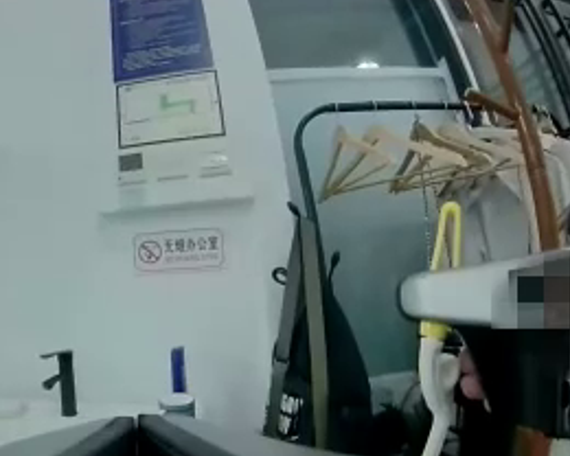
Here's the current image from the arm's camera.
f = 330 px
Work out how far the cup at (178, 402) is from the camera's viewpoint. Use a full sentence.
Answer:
Along the camera's viewing axis, the cup at (178, 402) is 24.2 inches out.
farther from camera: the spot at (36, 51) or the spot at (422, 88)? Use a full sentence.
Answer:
Comparing the spot at (36, 51) with the spot at (422, 88), the object at greater depth is the spot at (422, 88).
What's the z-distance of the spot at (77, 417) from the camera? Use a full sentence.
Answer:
Relative to the camera, the spot at (77, 417) sits at a depth of 25.1 inches.
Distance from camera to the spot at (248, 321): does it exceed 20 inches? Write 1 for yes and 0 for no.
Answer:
1
